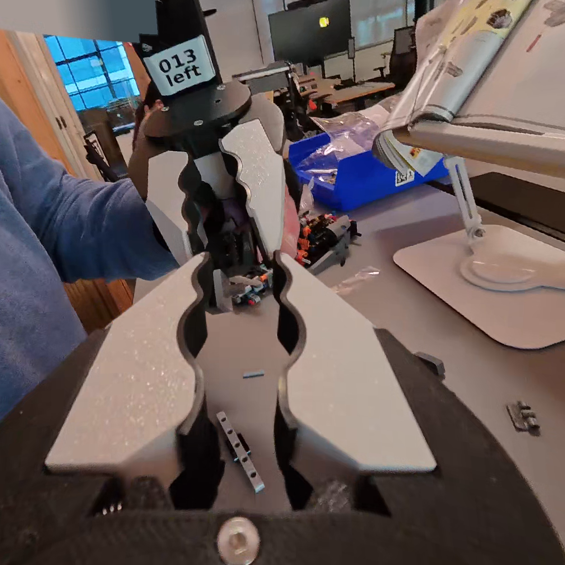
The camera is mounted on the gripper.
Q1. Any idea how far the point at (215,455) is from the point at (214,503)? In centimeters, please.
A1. 3.9 cm.

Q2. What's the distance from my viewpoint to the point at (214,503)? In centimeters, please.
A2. 28.2 cm.

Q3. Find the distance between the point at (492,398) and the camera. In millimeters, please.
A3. 330 mm.

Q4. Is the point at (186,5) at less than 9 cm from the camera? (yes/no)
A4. No.

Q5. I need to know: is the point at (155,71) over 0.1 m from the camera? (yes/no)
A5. Yes.

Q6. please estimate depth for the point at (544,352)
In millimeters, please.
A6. 363 mm.

